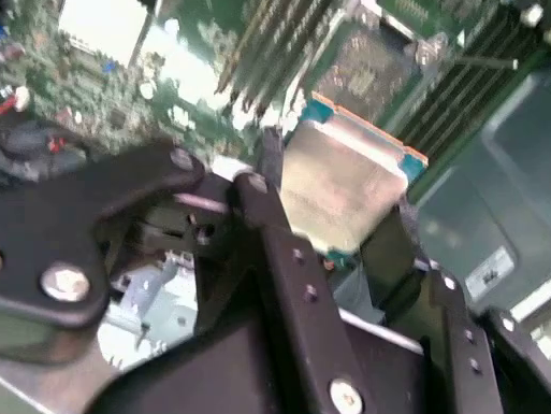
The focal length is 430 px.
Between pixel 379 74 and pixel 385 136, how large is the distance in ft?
0.508

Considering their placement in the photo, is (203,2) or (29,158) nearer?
(203,2)

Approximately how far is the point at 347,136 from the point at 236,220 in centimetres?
5.6

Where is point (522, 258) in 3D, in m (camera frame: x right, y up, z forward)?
(0.127, -0.026, 0.211)

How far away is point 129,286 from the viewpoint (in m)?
0.324

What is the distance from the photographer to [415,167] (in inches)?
5.63

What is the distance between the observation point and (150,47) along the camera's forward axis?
0.928 feet

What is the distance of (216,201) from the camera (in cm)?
10.5

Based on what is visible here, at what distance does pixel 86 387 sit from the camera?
0.202 ft

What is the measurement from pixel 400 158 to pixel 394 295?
0.046m

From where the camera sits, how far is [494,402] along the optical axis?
7.5 centimetres

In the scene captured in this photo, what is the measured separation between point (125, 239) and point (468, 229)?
0.732 ft

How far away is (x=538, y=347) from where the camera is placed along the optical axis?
0.101 metres

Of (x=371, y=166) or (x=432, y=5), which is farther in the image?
(x=432, y=5)

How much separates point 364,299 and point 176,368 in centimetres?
28.9

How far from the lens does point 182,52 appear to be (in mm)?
283

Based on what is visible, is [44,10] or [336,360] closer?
[336,360]

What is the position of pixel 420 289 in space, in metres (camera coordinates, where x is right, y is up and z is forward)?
(0.040, -0.023, 0.116)

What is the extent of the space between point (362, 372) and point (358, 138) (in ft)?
0.292

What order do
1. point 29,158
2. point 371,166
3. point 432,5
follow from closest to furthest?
point 371,166 < point 432,5 < point 29,158

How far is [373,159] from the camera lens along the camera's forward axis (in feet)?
0.450

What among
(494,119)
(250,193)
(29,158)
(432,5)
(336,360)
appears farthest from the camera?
(29,158)

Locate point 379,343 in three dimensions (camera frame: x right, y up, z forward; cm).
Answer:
(2.1, -2.8, 8.6)
